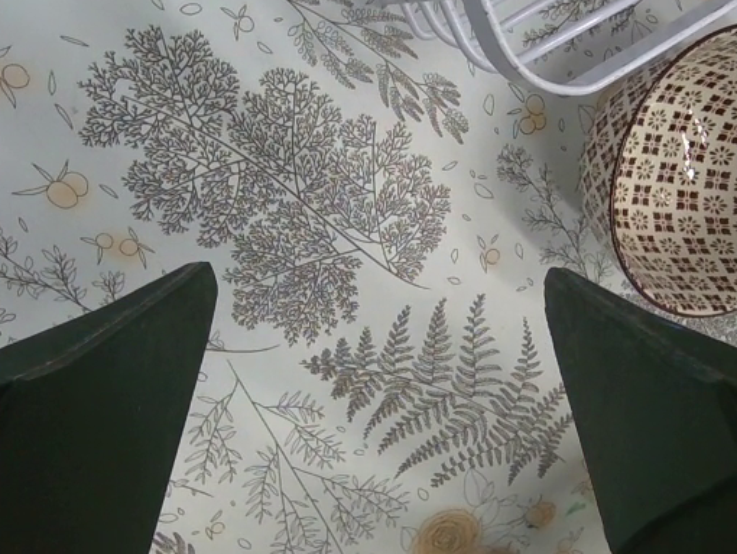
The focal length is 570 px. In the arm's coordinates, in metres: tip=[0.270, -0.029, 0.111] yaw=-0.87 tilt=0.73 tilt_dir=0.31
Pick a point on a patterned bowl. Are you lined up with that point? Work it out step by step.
Patterned bowl: at (717, 148)
Where the gripper would land, going straight down: (307, 210)
Gap right in the picture ≈ 0.191 m
Gap up in the picture ≈ 0.023 m
Picture right, in the arm's axes = (cos(yaw), sin(yaw)) = (cos(-0.87), sin(-0.87)) = (0.645, -0.764)
Picture up, in the arm's axes = (-sin(yaw), cos(yaw)) = (0.764, 0.645)
Move = gap right × picture right + gap up × picture up = 0.191 × (0.645, -0.764) + 0.023 × (0.764, 0.645) = (0.141, -0.131) m
Goal = tip + move = (0.270, -0.029) + (0.141, -0.131) = (0.411, -0.160) m
Distance to move = √(0.141² + (-0.131)²) = 0.192 m
Lined up (within 0.02 m)? 0.192 ≥ 0.02, so no
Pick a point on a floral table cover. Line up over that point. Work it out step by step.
Floral table cover: at (174, 75)
Where the gripper would land, going straight down: (307, 210)
Gap right in the picture ≈ -0.049 m
Gap up in the picture ≈ 0.054 m
Picture right, in the arm's axes = (cos(yaw), sin(yaw)) = (cos(-0.87), sin(-0.87)) = (0.645, -0.764)
Picture up, in the arm's axes = (-sin(yaw), cos(yaw)) = (0.764, 0.645)
Move = gap right × picture right + gap up × picture up = -0.049 × (0.645, -0.764) + 0.054 × (0.764, 0.645) = (0.010, 0.072) m
Goal = tip + move = (0.270, -0.029) + (0.010, 0.072) = (0.280, 0.043) m
Distance to move = √(0.010² + 0.072²) = 0.073 m
Lined up already (within 0.02 m)? 0.073 ≥ 0.02, so no
